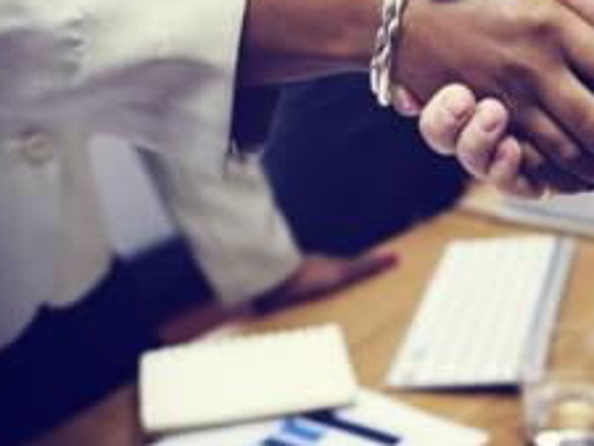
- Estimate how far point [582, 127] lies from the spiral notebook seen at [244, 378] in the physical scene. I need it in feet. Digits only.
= 1.0
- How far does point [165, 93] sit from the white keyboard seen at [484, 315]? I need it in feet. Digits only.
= 1.2
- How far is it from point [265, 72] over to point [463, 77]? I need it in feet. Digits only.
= 0.5
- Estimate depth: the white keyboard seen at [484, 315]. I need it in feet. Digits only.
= 5.0
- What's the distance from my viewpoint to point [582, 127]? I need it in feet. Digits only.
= 4.6
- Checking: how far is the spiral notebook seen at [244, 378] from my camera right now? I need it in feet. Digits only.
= 4.6
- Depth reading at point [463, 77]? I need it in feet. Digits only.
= 4.6
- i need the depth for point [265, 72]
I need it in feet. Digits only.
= 4.4
